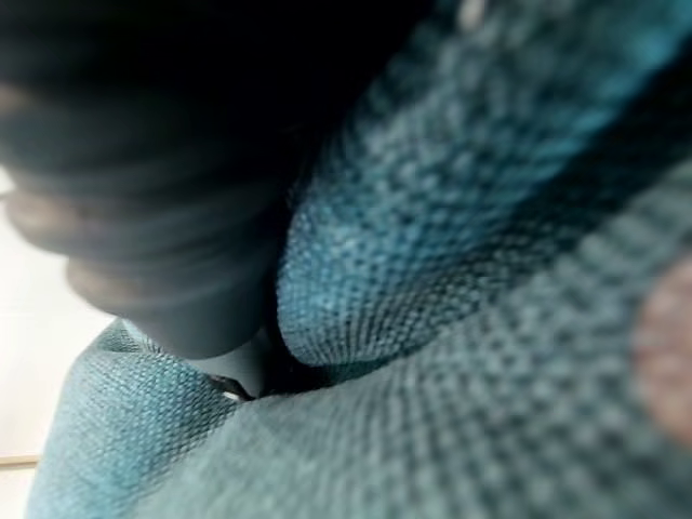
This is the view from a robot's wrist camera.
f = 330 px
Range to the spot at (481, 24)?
1.4 inches or so.
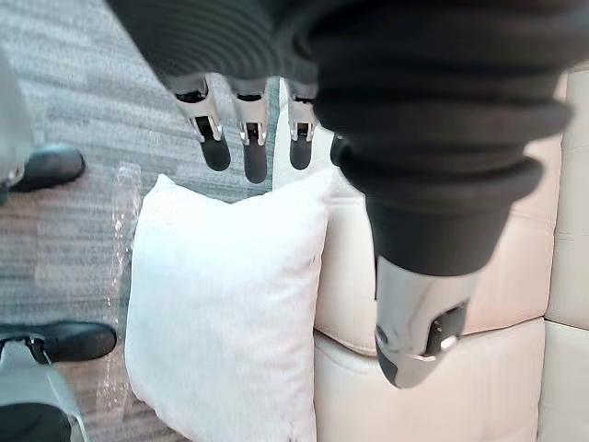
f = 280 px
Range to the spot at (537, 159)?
2.5 inches or so.
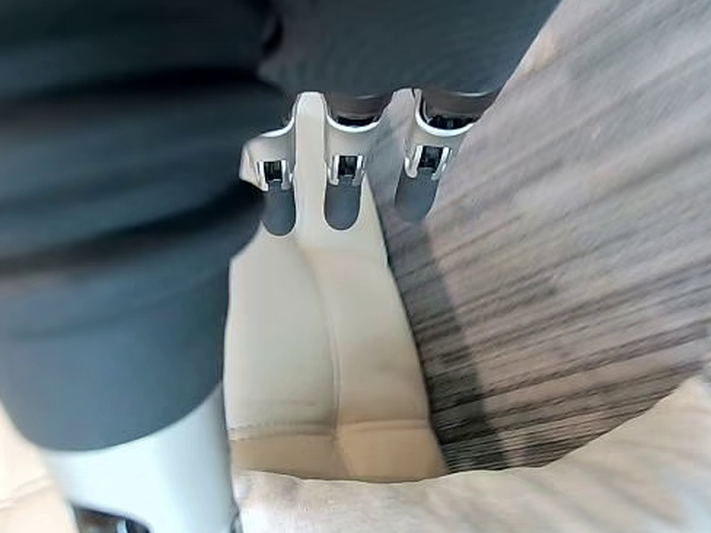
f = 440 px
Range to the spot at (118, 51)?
1.7 inches or so.
